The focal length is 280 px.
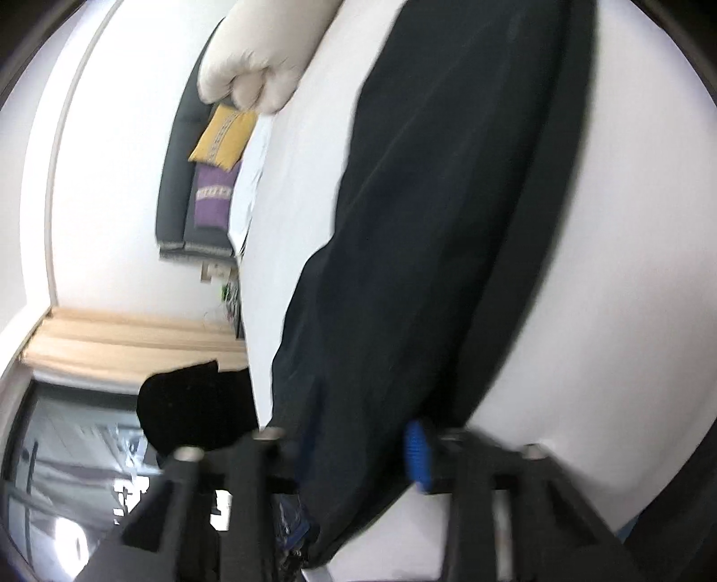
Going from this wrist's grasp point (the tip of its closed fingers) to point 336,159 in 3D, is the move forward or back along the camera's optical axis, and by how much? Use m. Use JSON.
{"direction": "forward", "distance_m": 0.200}

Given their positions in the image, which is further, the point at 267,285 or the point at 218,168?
the point at 218,168

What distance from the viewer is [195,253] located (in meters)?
1.54

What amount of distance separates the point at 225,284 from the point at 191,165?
847 mm

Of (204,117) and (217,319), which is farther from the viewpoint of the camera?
(217,319)

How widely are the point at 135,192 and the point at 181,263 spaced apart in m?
0.61

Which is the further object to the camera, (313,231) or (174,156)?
(174,156)

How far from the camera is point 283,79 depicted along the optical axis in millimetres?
636

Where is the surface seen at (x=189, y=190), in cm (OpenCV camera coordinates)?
(-101.4, -71.4, 133.3)

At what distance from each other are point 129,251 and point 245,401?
1328mm

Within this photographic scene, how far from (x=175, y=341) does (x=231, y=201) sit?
966 mm

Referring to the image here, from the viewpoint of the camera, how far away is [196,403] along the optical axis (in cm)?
110.0

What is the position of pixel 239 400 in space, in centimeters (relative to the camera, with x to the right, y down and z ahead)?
(-57.3, 46.0, 121.4)

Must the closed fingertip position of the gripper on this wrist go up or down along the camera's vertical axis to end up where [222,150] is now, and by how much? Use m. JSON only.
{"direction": "up", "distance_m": 0.877}

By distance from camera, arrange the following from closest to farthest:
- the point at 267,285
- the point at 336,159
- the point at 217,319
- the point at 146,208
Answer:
the point at 336,159, the point at 267,285, the point at 146,208, the point at 217,319

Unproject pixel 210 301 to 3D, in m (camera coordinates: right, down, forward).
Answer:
(-1.060, -0.041, 1.799)

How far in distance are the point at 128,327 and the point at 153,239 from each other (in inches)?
24.46

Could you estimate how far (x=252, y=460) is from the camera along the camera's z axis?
65mm

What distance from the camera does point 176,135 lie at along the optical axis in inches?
44.82

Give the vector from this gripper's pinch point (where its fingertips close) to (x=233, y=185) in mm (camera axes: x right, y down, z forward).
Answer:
(-632, -664, 1084)

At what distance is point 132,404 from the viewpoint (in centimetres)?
114.0

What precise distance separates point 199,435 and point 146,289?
1188mm

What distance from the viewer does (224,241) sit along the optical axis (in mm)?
1559

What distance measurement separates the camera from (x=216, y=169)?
1.23 meters

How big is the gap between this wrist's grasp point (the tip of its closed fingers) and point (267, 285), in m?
0.56

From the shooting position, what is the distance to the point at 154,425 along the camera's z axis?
95.5 cm

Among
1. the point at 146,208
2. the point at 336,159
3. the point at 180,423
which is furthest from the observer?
the point at 146,208
